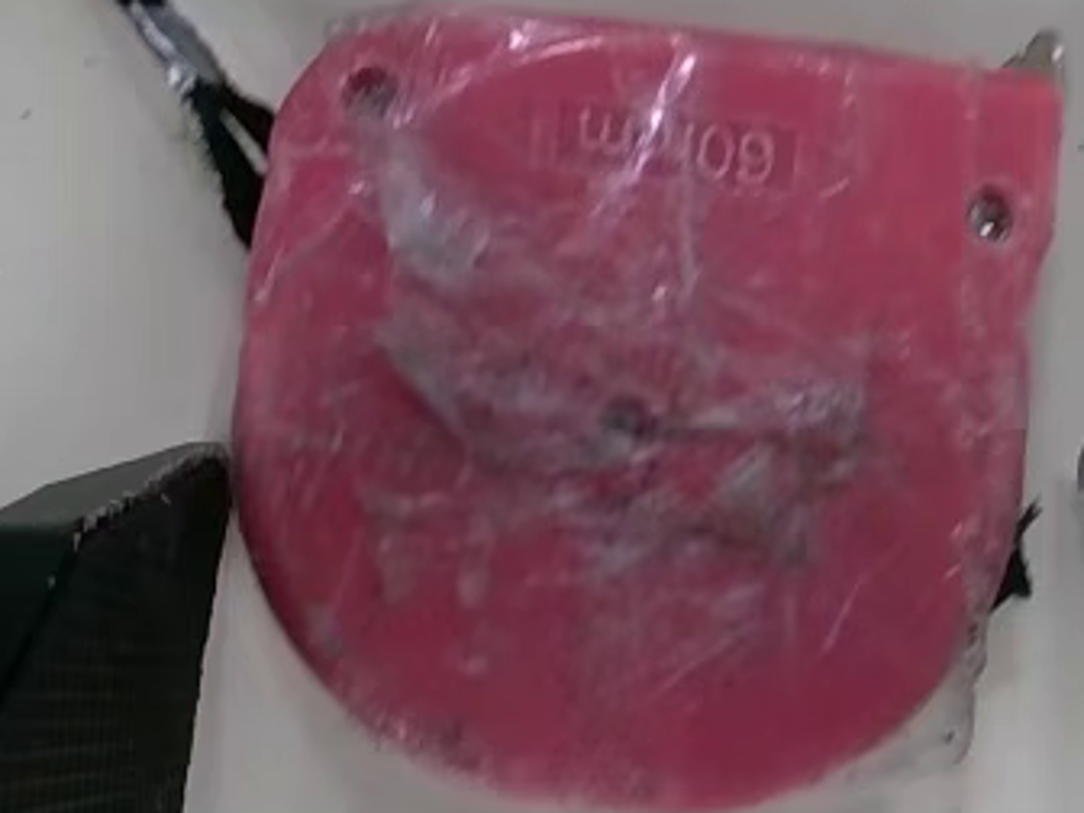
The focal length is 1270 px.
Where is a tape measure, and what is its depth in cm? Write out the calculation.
Pixel: (614, 346)
Opposite edges: (238, 368), (1020, 462)
Apparent size = √((1020 − 238)² + (462 − 368)²) = 788 px
Actual size ≈ 5.6 cm
Distance from the camera = focal length × actual size / apparent size = 1270 × 5.6 / 788 = 9.0 cm
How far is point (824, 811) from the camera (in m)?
0.10
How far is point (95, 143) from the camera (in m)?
0.10
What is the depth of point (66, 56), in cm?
10.2
